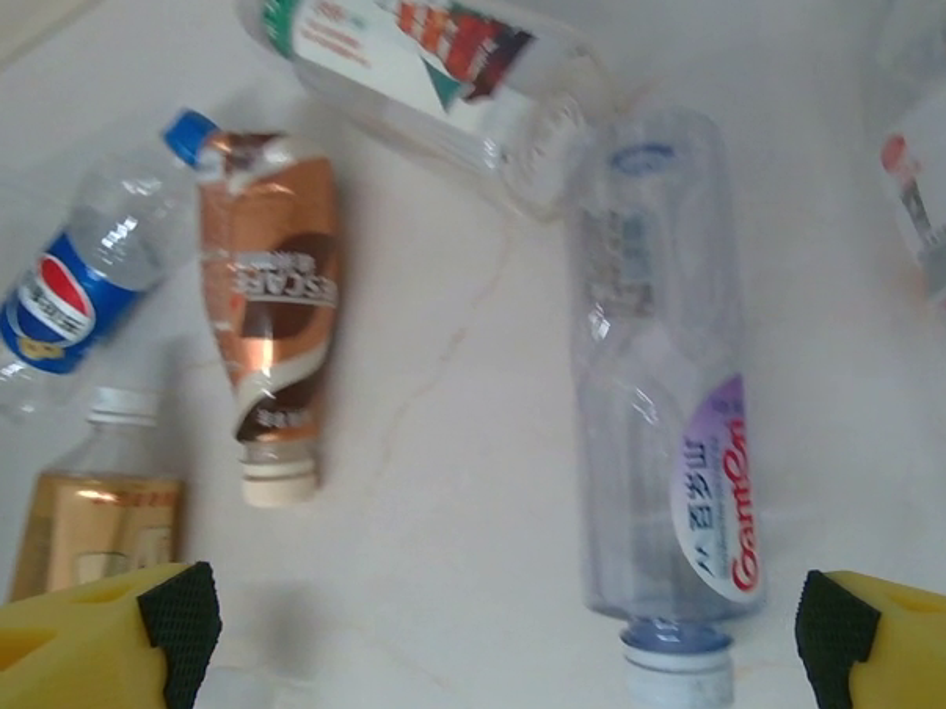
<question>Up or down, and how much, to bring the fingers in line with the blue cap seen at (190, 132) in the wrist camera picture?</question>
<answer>up 43 millimeters</answer>
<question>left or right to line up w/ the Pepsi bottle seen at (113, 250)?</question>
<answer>left</answer>
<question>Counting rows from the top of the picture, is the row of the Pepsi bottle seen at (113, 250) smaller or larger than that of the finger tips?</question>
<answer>smaller</answer>
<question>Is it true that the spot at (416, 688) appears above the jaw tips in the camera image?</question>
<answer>no</answer>
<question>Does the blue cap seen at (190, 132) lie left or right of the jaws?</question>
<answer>left</answer>
